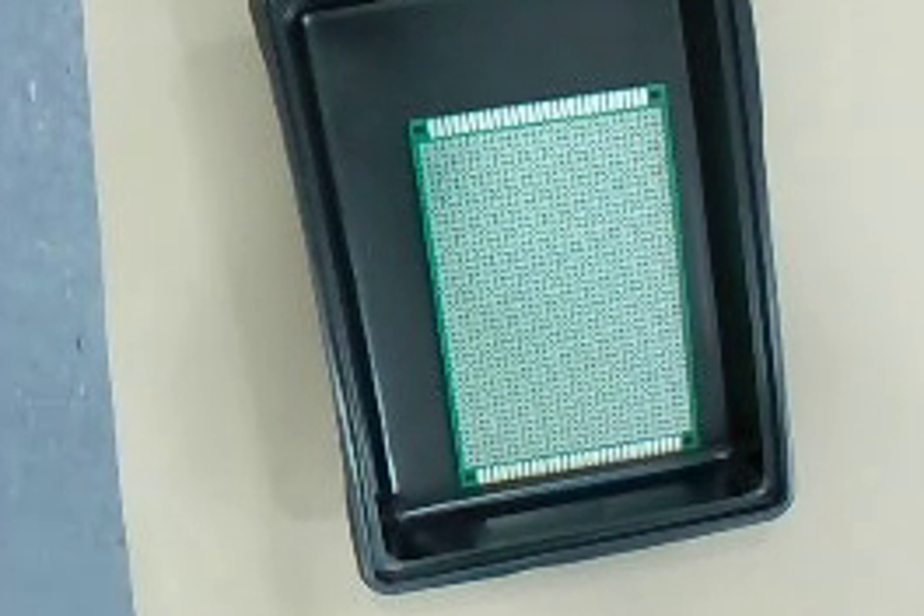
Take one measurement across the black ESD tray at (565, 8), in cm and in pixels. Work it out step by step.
Physical span ≈ 13.3 cm
Opposite edges: (315, 282), (764, 207)
Span in the image = sqrt((764 - 315)^2 + (282 - 207)^2) = 455 px
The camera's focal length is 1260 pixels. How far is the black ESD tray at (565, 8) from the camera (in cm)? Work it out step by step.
Distance from the camera = focal length * physical span / span in the image = 1260 * 13.3 / 455 = 36.8 cm
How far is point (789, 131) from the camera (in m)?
0.37
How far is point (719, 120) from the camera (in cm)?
35.1
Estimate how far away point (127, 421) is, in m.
0.40
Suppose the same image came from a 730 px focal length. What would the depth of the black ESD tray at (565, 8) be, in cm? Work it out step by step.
Distance from the camera = focal length * physical span / span in the image = 730 * 13.3 / 455 = 21.3 cm
